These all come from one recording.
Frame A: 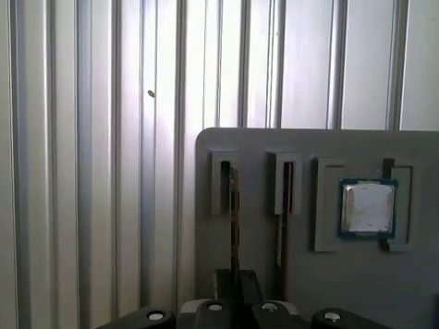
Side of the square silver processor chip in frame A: right.
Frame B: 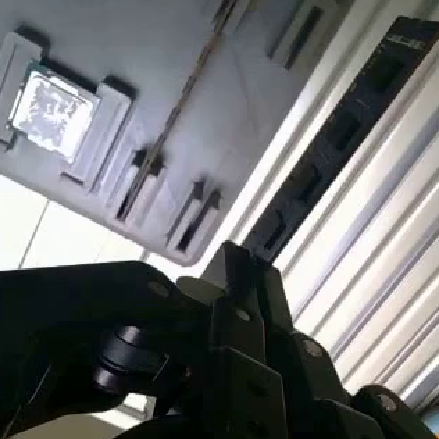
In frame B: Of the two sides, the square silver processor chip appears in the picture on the left.
